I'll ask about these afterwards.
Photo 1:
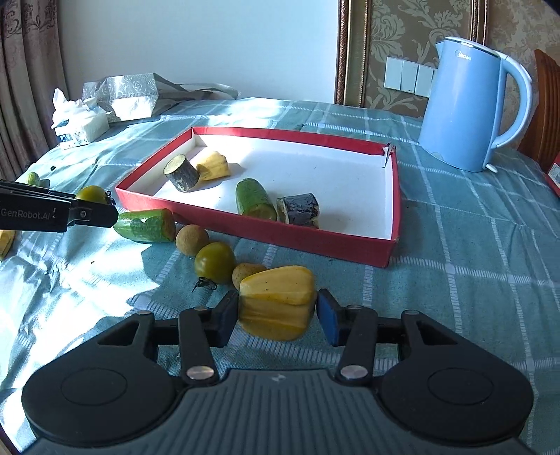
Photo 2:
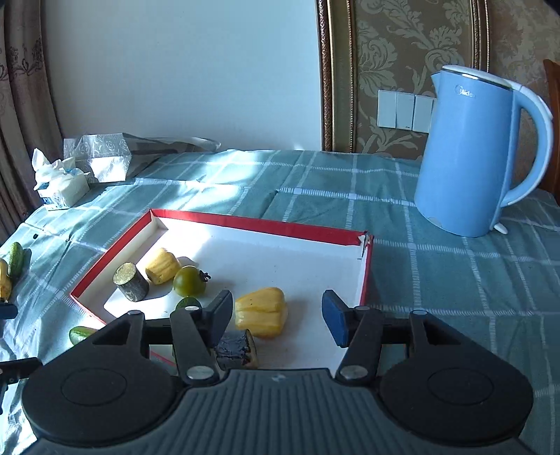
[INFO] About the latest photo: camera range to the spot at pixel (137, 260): 32.7 cm
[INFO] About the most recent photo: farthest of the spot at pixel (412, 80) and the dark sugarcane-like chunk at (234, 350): the spot at pixel (412, 80)
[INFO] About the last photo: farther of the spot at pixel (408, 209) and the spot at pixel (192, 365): the spot at pixel (408, 209)
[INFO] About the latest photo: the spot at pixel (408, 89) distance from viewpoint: 47.3 cm
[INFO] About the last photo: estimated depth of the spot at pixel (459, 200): 29.7 cm
